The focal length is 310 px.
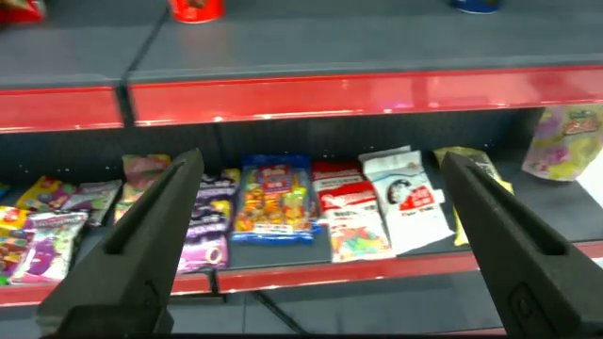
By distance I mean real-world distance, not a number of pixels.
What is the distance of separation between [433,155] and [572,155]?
30.3 centimetres

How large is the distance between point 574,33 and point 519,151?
1.801 feet

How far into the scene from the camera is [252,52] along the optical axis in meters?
0.34

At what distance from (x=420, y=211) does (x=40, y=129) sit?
639mm

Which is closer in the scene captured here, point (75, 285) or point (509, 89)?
point (75, 285)

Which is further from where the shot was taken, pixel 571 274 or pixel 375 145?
pixel 375 145

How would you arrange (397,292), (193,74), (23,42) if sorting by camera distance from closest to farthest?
(193,74) → (23,42) → (397,292)

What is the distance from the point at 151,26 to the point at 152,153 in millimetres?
420

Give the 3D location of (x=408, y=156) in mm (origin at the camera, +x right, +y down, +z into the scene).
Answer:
(256, -45, 734)

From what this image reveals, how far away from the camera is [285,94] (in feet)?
1.02

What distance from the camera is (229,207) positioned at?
687 millimetres

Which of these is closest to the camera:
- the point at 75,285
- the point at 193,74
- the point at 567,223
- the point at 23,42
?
the point at 75,285

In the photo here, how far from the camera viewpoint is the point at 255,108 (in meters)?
0.32

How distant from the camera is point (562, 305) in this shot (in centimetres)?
6.7

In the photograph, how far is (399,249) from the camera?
2.074 feet

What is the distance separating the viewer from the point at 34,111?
311mm

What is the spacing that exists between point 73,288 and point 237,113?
0.26 metres

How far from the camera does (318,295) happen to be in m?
0.97

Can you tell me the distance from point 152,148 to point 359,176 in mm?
506

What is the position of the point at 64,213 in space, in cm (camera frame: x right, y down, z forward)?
(-52.0, 8.2, 67.8)

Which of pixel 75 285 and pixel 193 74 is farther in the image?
pixel 193 74

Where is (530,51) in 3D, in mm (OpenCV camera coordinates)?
(247, -134, 330)

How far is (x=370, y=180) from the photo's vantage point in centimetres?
69.9
